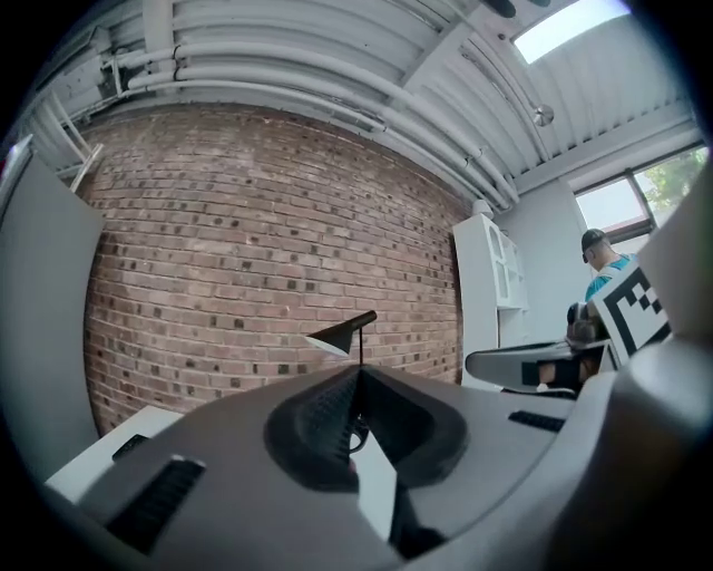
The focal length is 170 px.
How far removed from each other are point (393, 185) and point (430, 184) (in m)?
0.512

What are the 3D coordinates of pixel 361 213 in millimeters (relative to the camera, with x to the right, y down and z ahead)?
(15, -406, 902)

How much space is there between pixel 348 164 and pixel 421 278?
34.05 inches

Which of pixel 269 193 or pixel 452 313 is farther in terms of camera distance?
pixel 452 313

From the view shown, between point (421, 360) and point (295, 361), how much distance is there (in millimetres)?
722

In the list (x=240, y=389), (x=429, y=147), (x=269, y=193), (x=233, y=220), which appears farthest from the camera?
(x=429, y=147)

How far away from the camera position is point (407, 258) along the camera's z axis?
1.006 meters

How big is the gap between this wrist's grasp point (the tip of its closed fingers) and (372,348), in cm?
74.0

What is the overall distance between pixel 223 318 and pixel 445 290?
1.289m

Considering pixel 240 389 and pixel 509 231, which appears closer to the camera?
pixel 240 389

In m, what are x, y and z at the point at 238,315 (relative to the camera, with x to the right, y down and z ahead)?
(-0.461, 0.113, 0.563)

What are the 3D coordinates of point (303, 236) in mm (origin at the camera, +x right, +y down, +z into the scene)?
(-253, -223, 732)

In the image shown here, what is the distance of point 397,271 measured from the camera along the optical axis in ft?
3.120

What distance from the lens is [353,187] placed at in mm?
911

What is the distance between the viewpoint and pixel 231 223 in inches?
23.24

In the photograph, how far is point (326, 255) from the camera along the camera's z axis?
0.771 meters

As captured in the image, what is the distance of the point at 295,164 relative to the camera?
30.04 inches

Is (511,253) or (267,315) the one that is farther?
(511,253)

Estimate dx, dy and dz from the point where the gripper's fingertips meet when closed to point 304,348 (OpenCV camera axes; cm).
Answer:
(-23.3, 20.9, 54.7)

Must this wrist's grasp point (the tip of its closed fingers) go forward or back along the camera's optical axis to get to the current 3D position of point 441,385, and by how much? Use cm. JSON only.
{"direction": "back", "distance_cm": 3.3}

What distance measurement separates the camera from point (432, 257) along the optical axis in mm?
1129

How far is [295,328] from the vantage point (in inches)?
25.85

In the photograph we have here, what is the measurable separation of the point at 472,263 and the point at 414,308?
56.0 cm

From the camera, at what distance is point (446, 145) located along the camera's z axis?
42.20 inches

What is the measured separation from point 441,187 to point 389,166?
2.165 ft

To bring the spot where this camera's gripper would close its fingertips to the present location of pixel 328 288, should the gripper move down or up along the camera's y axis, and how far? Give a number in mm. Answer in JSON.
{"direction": "up", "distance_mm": 41}

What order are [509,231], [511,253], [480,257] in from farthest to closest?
[509,231]
[511,253]
[480,257]
